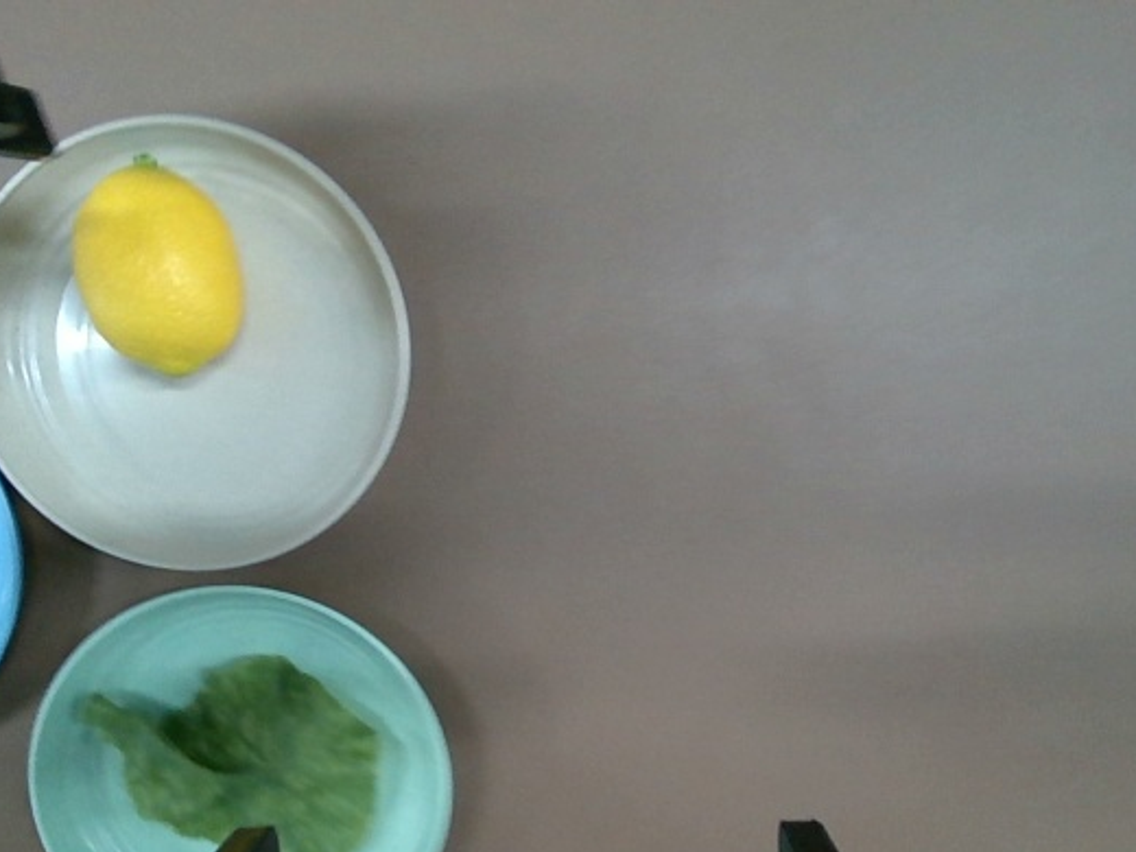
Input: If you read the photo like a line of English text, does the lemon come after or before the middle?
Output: Before
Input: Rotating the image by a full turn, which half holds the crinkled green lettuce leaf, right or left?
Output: Left
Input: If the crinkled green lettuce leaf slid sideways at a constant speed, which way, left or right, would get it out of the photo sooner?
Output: Left
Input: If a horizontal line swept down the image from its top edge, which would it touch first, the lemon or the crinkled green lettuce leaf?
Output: The lemon
